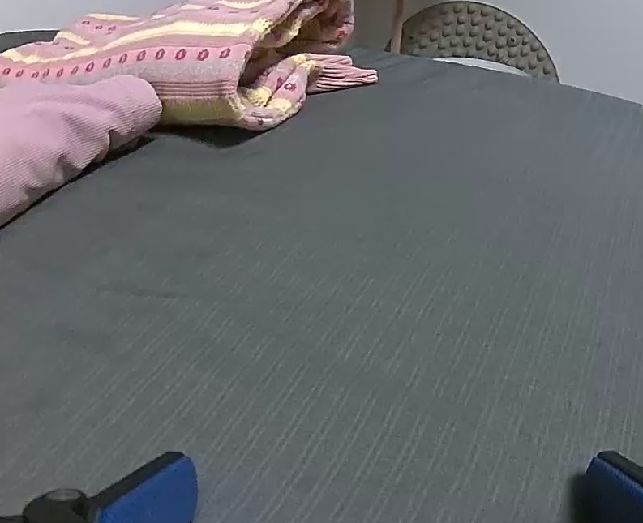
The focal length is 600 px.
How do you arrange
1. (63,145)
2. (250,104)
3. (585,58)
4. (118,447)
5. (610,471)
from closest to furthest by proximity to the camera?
(610,471) → (118,447) → (63,145) → (250,104) → (585,58)

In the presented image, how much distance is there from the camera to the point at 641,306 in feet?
0.634

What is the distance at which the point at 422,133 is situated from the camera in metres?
0.329

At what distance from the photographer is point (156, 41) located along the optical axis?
1.077 feet

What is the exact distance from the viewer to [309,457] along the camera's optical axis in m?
0.145

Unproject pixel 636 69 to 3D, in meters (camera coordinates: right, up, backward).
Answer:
(0.753, 0.491, -1.281)

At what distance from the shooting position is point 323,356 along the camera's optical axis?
178 mm

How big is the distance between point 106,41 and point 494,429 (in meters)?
0.352

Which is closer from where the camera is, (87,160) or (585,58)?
(87,160)

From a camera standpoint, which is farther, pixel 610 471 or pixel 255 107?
pixel 255 107

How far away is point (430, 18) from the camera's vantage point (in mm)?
1452

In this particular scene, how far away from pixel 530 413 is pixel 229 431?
3.23 inches

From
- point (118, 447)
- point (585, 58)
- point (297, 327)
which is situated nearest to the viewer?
point (118, 447)

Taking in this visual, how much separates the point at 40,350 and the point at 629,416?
0.183 metres

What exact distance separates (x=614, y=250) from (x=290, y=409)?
0.150 meters

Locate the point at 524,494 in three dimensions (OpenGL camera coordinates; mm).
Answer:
(48, -56, -132)

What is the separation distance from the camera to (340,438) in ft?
0.493

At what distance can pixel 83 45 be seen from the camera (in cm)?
40.3

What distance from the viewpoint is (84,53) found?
372mm

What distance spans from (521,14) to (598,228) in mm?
1342

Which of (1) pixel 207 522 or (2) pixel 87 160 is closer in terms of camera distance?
(1) pixel 207 522

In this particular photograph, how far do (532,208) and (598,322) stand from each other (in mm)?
80

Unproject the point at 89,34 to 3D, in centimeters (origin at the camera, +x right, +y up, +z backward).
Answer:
(-19.0, 18.5, -44.0)
